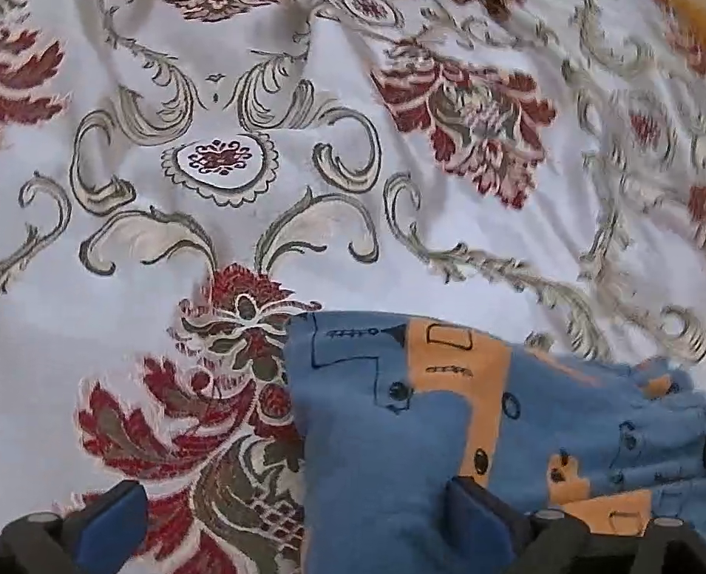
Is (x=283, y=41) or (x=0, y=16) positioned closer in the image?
(x=0, y=16)

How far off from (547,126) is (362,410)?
0.335 metres

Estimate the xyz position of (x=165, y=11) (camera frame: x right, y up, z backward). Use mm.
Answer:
(-150, 238, -404)

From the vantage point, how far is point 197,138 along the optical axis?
332 mm

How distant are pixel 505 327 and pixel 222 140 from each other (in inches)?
7.62

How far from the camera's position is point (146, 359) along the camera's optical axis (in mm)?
203

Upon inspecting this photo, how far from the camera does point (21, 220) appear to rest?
23.5 cm

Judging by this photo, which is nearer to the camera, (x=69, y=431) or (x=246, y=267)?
(x=69, y=431)

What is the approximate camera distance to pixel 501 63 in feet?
1.487

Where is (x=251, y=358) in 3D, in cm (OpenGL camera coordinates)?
(-4.2, -3.0, -22.7)

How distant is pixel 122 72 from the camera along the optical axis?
1.084 ft

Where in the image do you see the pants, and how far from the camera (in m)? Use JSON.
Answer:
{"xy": [375, 436], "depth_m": 0.150}

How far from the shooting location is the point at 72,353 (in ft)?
0.640

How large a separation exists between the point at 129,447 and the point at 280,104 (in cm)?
26.7

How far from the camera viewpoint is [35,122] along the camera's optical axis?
0.267 metres

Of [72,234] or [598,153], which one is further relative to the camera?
[598,153]

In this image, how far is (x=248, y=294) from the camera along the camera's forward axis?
25.5cm

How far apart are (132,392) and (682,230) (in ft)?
1.346
